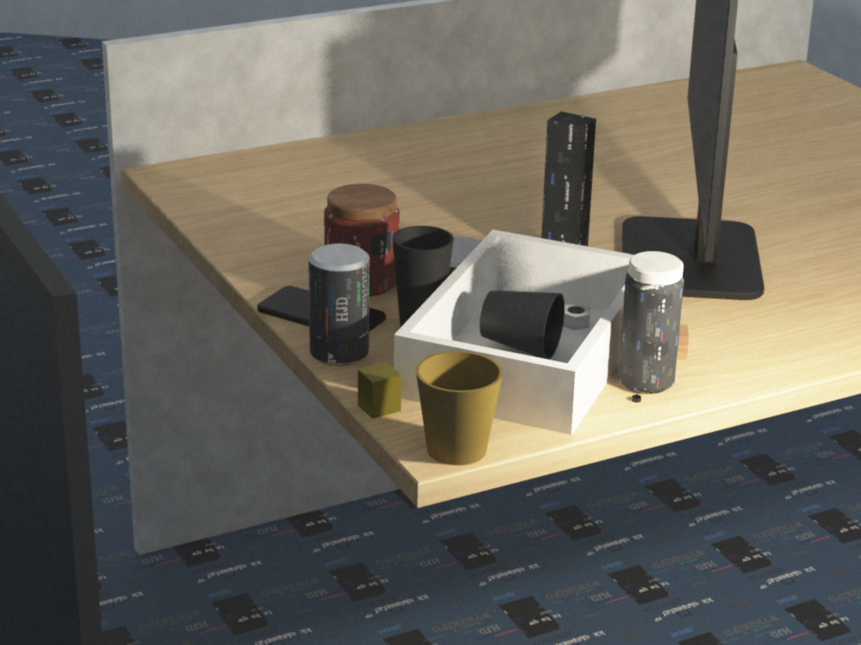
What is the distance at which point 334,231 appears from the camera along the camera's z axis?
7.016 ft

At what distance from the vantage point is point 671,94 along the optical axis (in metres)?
2.83

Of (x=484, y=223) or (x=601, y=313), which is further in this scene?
(x=484, y=223)

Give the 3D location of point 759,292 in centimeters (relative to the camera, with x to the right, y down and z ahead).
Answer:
(39.3, -3.6, 218.3)

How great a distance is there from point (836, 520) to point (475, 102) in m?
0.89

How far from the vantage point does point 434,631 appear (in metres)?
2.64

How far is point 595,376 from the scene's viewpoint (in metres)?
1.94

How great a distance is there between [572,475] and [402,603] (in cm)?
46.2

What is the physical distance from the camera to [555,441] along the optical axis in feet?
6.16

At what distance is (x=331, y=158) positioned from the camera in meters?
2.56

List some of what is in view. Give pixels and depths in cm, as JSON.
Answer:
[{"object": "cup", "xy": [458, 404], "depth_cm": 178.6}, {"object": "block", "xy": [379, 390], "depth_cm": 190.0}]

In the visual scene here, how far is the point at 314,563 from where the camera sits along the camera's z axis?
109.64 inches

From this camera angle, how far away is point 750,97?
282.6cm

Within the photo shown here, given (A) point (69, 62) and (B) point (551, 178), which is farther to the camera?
(A) point (69, 62)

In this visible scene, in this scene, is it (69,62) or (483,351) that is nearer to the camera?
(483,351)

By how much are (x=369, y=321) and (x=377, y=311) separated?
2.8 centimetres

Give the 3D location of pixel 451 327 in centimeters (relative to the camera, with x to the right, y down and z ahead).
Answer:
(2.4, 0.5, 205.3)

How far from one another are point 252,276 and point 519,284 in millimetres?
323
